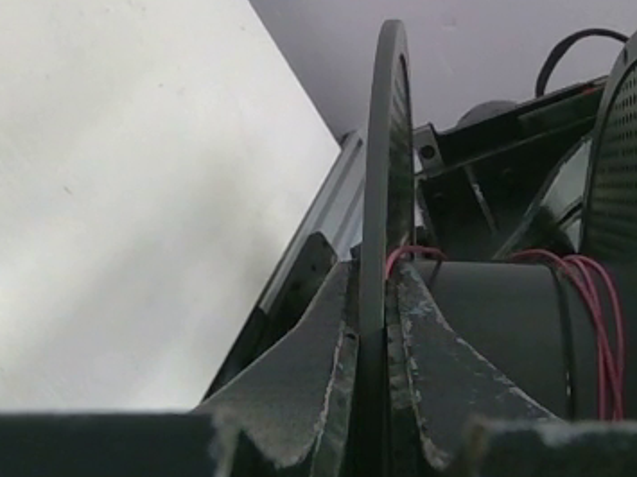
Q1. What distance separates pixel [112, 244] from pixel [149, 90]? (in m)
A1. Estimated: 0.149m.

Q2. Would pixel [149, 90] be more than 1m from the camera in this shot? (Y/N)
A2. N

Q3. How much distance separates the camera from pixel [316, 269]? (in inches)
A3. Looks like 28.9in.

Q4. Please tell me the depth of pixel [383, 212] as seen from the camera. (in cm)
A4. 12.4cm or so.

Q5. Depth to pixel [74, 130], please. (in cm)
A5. I'd say 54.2cm.

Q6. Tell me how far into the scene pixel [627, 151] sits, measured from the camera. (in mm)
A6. 177mm.

